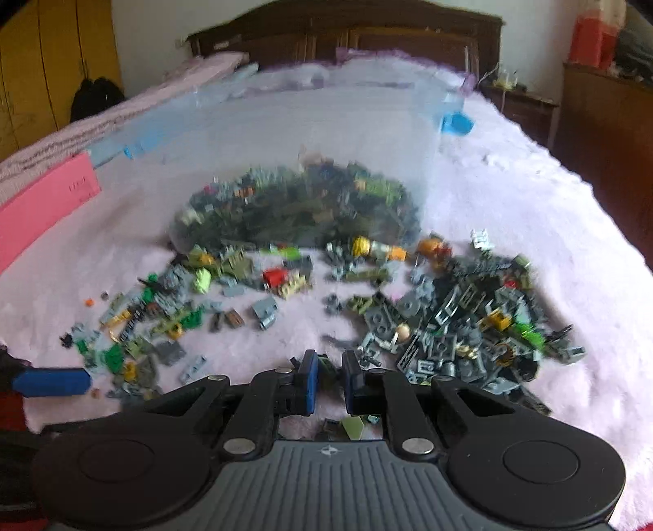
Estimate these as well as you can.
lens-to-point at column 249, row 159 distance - 203mm
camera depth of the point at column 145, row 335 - 195mm
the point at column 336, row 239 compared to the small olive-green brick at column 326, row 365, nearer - the small olive-green brick at column 326, row 365
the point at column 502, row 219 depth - 282mm
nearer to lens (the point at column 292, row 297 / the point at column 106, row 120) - the point at column 292, row 297
